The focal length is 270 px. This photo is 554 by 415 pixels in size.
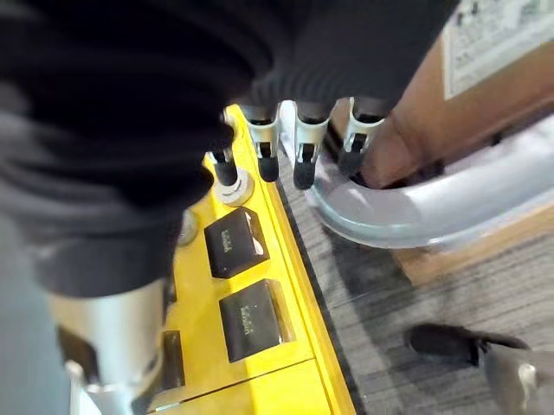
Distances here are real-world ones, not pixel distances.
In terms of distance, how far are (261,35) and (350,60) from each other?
2.8cm

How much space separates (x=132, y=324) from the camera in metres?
0.072

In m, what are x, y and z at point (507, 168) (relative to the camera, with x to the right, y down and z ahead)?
(0.102, -0.022, 0.115)

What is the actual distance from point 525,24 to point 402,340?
0.600 m

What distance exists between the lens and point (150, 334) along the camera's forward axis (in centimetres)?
7.7

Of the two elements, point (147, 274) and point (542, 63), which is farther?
point (542, 63)

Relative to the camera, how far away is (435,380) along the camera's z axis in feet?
1.748

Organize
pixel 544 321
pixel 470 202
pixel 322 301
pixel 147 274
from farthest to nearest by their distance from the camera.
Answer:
1. pixel 322 301
2. pixel 544 321
3. pixel 470 202
4. pixel 147 274

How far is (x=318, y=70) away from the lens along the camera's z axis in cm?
7.1

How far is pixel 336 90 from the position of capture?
0.259ft

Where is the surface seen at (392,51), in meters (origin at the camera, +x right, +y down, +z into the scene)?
(0.032, -0.043, 0.069)

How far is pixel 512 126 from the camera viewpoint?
14.6 centimetres

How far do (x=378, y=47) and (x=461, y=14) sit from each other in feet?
0.233

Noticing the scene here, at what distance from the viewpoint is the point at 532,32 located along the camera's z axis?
0.110 metres

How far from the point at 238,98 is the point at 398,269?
2.071 ft

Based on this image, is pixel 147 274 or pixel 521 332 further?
pixel 521 332

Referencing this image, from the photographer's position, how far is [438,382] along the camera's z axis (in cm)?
53.1

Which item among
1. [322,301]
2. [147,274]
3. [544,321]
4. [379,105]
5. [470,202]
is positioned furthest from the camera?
[322,301]

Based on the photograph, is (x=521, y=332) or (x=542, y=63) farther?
(x=521, y=332)

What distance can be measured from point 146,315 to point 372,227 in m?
0.109

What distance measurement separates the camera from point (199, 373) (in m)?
0.529

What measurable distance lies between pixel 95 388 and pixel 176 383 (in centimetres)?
54.5

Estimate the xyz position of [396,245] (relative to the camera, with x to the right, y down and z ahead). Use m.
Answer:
(0.065, 0.012, 0.136)
